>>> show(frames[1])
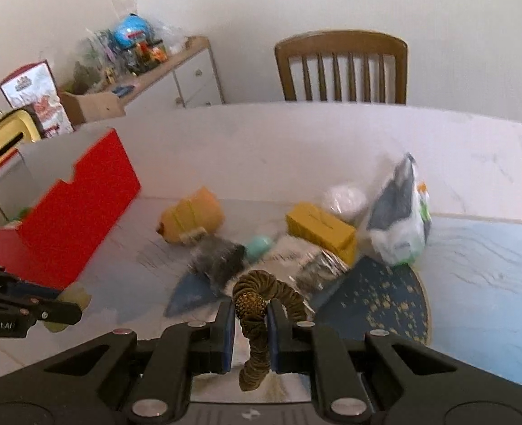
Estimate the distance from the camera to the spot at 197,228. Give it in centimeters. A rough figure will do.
36
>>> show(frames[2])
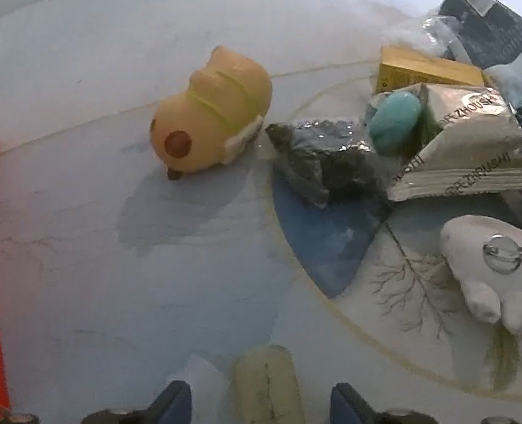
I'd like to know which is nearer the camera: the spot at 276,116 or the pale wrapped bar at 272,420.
pale wrapped bar at 272,420
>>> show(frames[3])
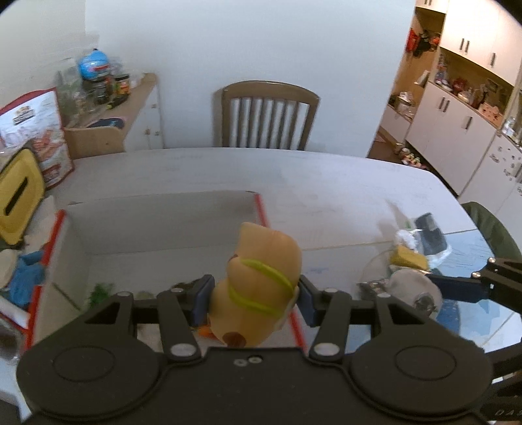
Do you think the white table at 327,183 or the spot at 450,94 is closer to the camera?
white table at 327,183
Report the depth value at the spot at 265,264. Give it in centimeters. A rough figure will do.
11
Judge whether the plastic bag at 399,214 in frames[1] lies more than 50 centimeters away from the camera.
no
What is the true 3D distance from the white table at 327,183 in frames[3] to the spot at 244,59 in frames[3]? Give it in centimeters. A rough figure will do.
79
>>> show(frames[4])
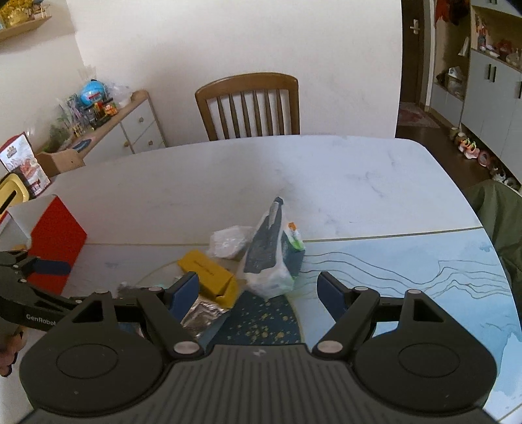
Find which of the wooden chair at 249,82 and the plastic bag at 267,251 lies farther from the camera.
wooden chair
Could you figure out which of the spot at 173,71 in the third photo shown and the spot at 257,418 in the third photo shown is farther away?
spot at 173,71 in the third photo shown
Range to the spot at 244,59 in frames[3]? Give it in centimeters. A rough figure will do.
91
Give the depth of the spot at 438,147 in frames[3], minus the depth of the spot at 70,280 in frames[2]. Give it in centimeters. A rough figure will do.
157
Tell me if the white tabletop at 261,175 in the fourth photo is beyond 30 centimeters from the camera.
yes
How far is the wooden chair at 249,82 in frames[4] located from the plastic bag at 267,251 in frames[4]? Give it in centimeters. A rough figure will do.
89
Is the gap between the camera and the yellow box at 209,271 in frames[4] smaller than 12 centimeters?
no
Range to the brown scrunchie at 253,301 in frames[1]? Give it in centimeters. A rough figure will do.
12
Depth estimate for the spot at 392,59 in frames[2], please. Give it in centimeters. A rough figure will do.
26
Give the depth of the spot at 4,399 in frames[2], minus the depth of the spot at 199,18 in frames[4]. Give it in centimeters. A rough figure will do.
-63
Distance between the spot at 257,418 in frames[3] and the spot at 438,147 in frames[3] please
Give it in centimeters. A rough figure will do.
254
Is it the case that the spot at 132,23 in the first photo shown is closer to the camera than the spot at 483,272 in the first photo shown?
no
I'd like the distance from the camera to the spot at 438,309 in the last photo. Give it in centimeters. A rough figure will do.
7
